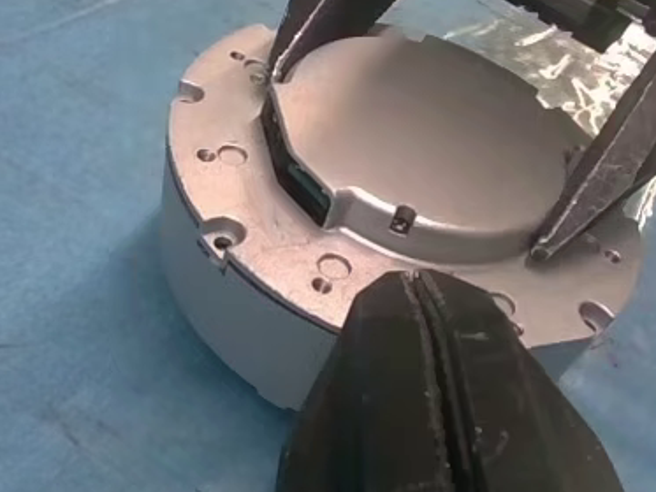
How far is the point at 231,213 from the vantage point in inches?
4.37

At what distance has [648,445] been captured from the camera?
0.141 m

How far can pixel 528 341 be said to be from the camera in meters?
0.107

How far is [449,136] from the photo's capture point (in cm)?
12.6

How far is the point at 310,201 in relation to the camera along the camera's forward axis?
0.114 m

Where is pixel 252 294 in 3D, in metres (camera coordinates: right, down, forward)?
(-0.011, 0.007, 0.106)

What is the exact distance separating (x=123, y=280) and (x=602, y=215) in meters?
0.094

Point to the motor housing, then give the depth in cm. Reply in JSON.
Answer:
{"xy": [233, 315], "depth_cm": 11.2}

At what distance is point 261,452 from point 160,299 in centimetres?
4.0

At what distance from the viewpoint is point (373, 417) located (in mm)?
66

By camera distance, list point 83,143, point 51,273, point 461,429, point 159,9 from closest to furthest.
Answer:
point 461,429, point 51,273, point 83,143, point 159,9

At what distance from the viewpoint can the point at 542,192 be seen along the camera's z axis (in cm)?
12.2

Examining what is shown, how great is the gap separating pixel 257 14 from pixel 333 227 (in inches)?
5.94

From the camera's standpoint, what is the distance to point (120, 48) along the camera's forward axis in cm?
20.9

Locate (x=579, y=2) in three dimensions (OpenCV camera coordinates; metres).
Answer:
(0.056, -0.054, 0.153)

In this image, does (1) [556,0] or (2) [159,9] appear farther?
(2) [159,9]

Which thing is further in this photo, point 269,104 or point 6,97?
point 6,97

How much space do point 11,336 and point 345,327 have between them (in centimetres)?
8.0
